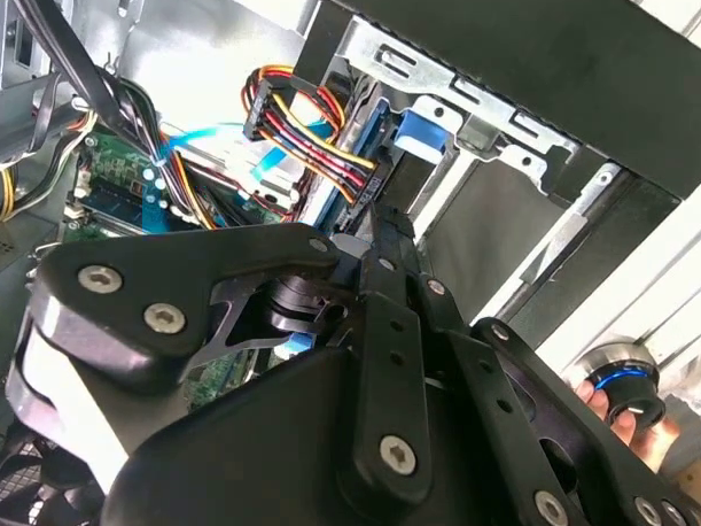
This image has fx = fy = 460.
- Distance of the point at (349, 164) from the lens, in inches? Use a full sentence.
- The camera sees the point at (349, 164) at a depth of 6.4 inches.
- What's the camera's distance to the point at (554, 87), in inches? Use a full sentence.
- Along the camera's viewing axis, the point at (554, 87) is 5.1 inches out.
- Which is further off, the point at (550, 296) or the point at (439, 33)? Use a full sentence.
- Looking at the point at (550, 296) and the point at (439, 33), the one further back is the point at (550, 296).
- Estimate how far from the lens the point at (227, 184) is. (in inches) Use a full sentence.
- Relative to the camera, the point at (227, 184) sits at a depth of 10.8 inches.
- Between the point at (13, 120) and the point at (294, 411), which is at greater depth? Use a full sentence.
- When the point at (13, 120) and the point at (294, 411) are compared by camera distance, the farther is the point at (13, 120).
